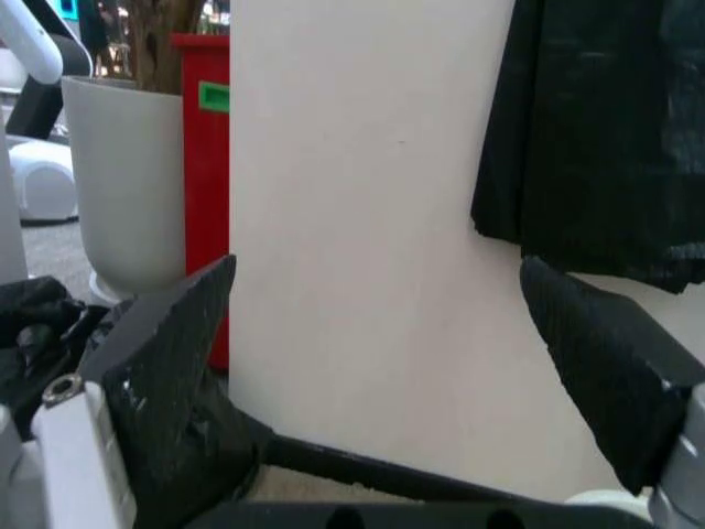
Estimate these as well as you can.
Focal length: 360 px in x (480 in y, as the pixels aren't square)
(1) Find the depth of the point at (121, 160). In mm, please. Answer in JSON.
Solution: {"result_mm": 792}
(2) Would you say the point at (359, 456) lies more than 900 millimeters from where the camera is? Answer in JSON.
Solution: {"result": false}
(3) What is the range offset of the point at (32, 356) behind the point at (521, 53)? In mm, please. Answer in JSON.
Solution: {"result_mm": 136}
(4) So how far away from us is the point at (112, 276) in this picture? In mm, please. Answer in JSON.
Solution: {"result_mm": 883}
